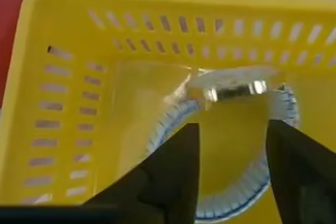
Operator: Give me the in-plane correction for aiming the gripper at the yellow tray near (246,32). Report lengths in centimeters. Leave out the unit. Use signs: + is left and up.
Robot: -0.5, +2.8
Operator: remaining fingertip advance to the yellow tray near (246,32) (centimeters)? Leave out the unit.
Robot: 2.6
